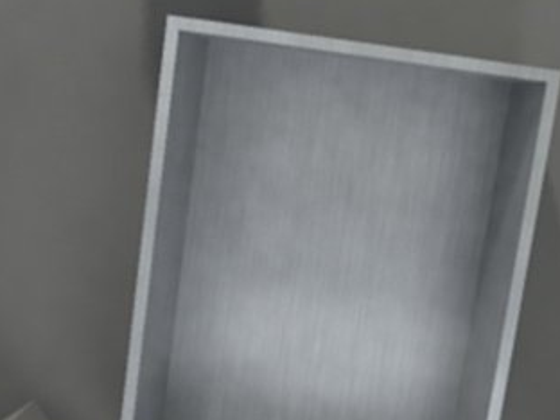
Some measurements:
Question: I want to know how far the bin at column 323, row 318 is from the camera.
[1] 83.6cm
[2] 38.7cm
[3] 17.9cm
Answer: 2

Question: Need depth of the point at column 135, row 216 from the camera.
[1] 21.8cm
[2] 69.7cm
[3] 39.0cm
[4] 124.6cm
Answer: 3

Question: Tell me if the point at column 533, row 130 is nearer to the camera than 19cm.
[1] Yes
[2] No
Answer: 2

Question: Distance of the point at column 280, row 88 from the lens?
[1] 162.5cm
[2] 37.6cm
[3] 61.3cm
[4] 99.8cm
Answer: 2

